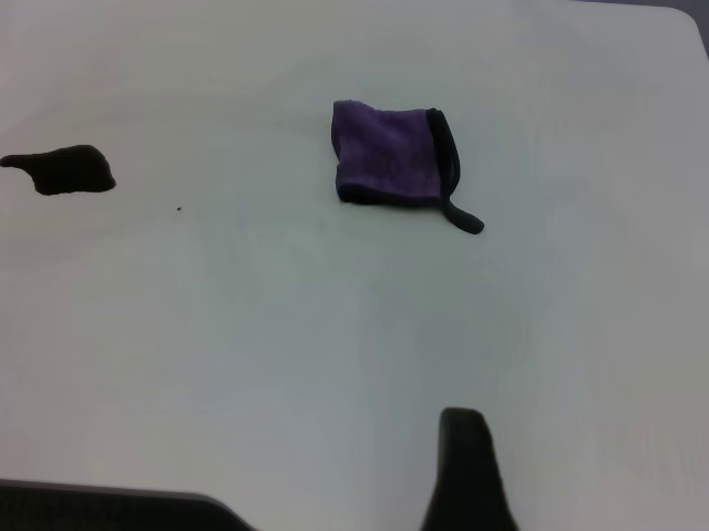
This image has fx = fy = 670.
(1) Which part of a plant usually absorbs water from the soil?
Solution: The roots
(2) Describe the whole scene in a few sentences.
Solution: A smooth, pale surface fills most of the view, with a folded purple cloth with black edging lying near the top. A small black item with a narrow tip sits at the left. Dark parts, likely of the gripper, reach in from the bottom edge.
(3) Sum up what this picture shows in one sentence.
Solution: A purple cloth with black trim and a small black item lie on a mostly bare white surface, with dark gripper parts at the bottom edge.
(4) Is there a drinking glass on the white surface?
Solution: No, there is no drinking glass on it.
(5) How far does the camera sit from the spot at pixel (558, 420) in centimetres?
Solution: The depth is 49.2 cm.
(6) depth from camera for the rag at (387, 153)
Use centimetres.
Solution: Looks like 61.4 cm.
